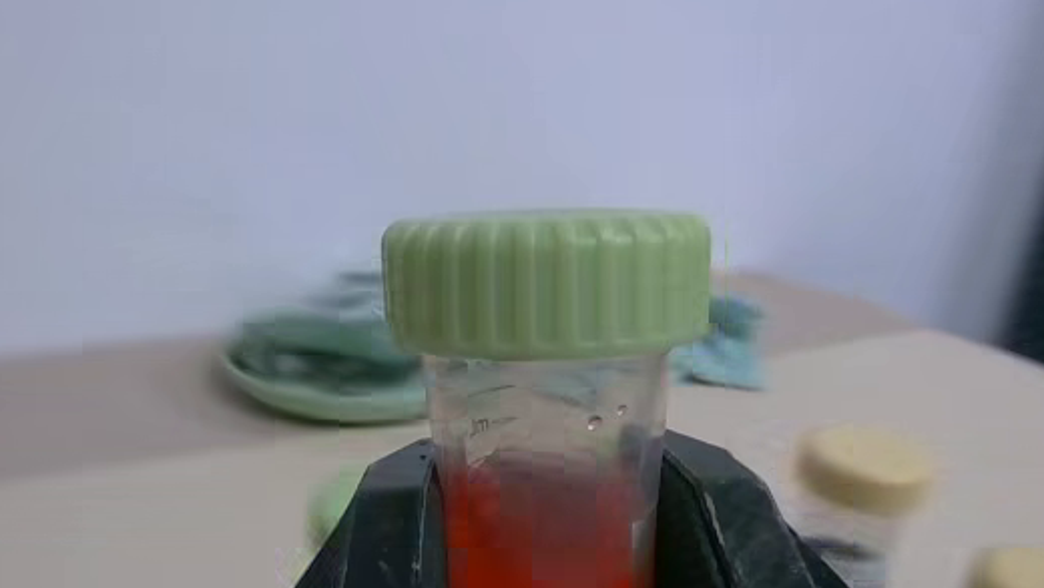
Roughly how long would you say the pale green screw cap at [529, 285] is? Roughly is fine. 0.03 metres
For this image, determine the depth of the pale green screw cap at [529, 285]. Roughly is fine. 0.07 metres
